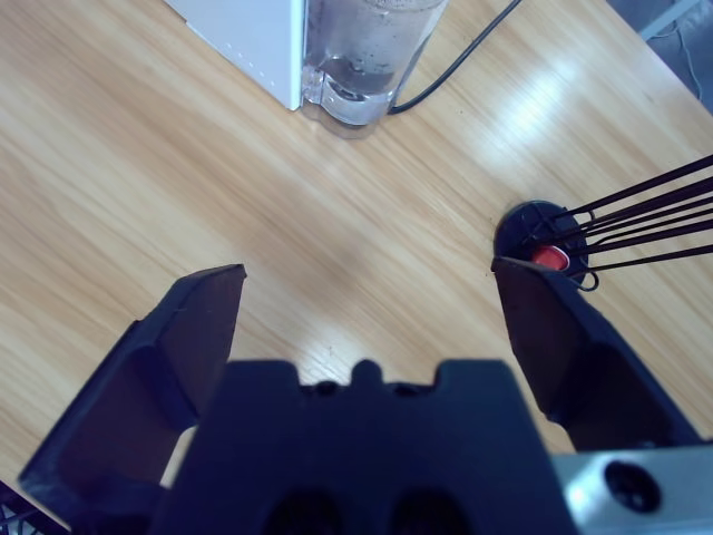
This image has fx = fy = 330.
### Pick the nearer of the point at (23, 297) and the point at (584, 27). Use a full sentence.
Looking at the point at (23, 297) and the point at (584, 27), the camera sits closer to the point at (23, 297).

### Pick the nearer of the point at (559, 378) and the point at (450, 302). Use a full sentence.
Looking at the point at (559, 378) and the point at (450, 302), the camera sits closer to the point at (559, 378).

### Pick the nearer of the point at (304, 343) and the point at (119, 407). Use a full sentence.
Looking at the point at (304, 343) and the point at (119, 407), the camera sits closer to the point at (119, 407).

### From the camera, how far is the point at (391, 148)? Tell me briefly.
The point at (391, 148) sits 33.2 centimetres from the camera.

